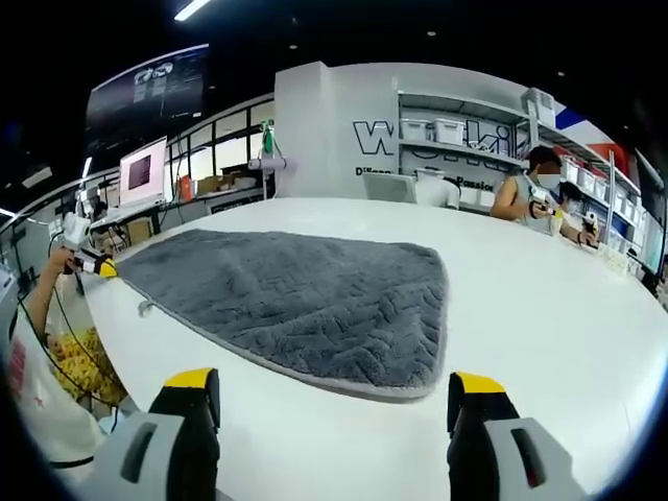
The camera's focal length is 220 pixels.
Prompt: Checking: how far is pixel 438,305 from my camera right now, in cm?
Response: Around 22.6 centimeters.

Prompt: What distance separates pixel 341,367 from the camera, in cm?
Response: Roughly 15.7 centimeters.

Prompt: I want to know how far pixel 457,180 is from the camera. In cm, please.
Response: 224.6 centimeters or so.

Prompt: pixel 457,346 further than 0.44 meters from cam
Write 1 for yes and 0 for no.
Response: 0

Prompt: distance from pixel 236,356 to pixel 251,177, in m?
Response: My estimate is 2.869 meters.

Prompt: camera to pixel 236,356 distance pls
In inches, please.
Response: About 6.8 inches from the camera.

